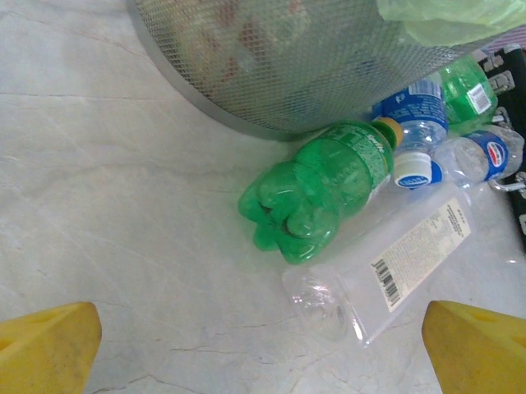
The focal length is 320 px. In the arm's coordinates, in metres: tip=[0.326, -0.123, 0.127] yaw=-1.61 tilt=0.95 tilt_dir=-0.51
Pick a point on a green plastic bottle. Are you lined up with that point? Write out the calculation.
Green plastic bottle: pixel (298, 201)
Spot straight below the gripper: (158, 319)
Offset right in the image ≈ 0.059 m
Offset up in the image ≈ 0.063 m
Image right, in the arm's axes = (cos(yaw), sin(yaw)) = (cos(-1.61), sin(-1.61)) = (-0.039, -0.999)
Image up, in the arm's axes = (-sin(yaw), cos(yaw)) = (0.999, -0.039)
Move = offset right × image right + offset up × image up = 0.059 × (-0.039, -0.999) + 0.063 × (0.999, -0.039) = (0.061, -0.061) m
Target = tip + move = (0.326, -0.123) + (0.061, -0.061) = (0.387, -0.184) m
Distance to move = √(0.061² + (-0.061)²) = 0.086 m
Lined up (within 0.02 m)? 0.086 ≥ 0.02, so no
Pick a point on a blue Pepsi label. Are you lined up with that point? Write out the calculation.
Blue Pepsi label: pixel (494, 147)
Spot straight below the gripper: (158, 319)
Offset right in the image ≈ 0.304 m
Offset up in the image ≈ 0.161 m
Image right, in the arm's axes = (cos(yaw), sin(yaw)) = (cos(-1.61), sin(-1.61)) = (-0.039, -0.999)
Image up, in the arm's axes = (-sin(yaw), cos(yaw)) = (0.999, -0.039)
Move = offset right × image right + offset up × image up = 0.304 × (-0.039, -0.999) + 0.161 × (0.999, -0.039) = (0.149, -0.310) m
Target = tip + move = (0.326, -0.123) + (0.149, -0.310) = (0.475, -0.433) m
Distance to move = √(0.149² + (-0.310)²) = 0.344 m
Lined up (within 0.02 m)? 0.344 ≥ 0.02, so no
